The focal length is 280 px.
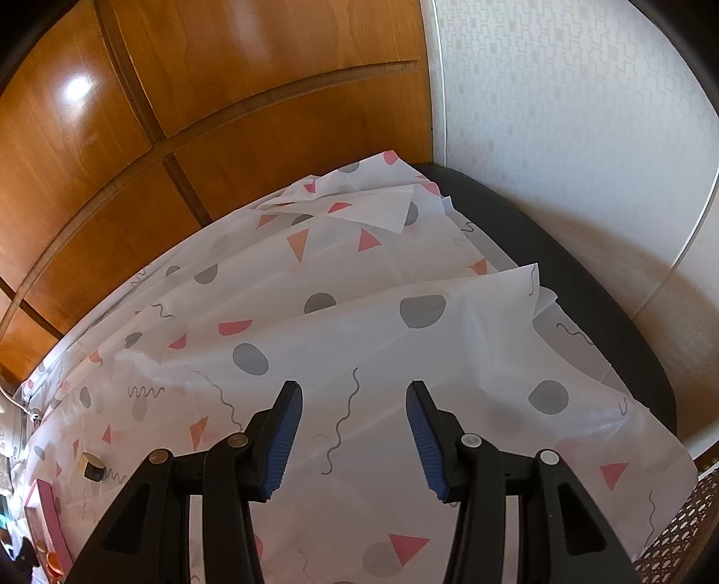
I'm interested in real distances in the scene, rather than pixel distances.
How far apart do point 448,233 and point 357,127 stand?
0.702 feet

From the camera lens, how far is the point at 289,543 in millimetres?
146

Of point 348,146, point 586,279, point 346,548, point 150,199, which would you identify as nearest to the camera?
point 346,548

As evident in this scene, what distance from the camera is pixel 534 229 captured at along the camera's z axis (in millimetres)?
280

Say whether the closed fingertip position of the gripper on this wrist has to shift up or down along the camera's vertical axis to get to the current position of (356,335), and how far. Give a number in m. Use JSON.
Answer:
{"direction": "up", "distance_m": 0.021}

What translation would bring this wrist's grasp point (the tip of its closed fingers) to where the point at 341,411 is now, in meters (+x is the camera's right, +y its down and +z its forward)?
(-0.010, 0.037, 0.068)

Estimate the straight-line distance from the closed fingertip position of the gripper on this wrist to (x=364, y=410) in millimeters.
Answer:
74

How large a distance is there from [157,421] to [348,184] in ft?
1.104

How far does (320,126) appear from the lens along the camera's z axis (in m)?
0.314

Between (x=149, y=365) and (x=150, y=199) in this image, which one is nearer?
(x=149, y=365)

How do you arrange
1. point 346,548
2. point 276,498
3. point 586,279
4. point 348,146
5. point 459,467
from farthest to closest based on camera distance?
point 348,146, point 586,279, point 276,498, point 346,548, point 459,467

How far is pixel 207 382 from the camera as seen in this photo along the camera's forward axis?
22.5 cm

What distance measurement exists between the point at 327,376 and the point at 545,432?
0.175 m

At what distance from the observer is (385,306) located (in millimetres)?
182

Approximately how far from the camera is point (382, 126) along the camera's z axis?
1.141ft

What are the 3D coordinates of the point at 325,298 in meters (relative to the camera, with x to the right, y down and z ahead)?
(-0.027, -0.013, 0.261)

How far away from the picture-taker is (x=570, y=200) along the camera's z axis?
23.1cm

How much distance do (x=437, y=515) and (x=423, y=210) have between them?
293mm

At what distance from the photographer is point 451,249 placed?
0.889ft

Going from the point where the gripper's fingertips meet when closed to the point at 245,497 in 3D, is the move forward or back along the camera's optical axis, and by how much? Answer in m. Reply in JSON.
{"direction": "back", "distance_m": 0.068}

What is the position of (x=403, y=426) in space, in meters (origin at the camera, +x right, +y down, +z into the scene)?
(0.036, 0.081, 0.184)

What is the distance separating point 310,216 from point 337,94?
18.9 cm

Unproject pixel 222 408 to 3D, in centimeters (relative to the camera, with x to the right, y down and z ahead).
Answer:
(-11.6, 8.5, 21.5)

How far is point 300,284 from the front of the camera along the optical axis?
0.271 m

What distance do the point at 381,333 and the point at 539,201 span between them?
0.289 m

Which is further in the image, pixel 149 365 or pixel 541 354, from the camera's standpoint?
pixel 149 365
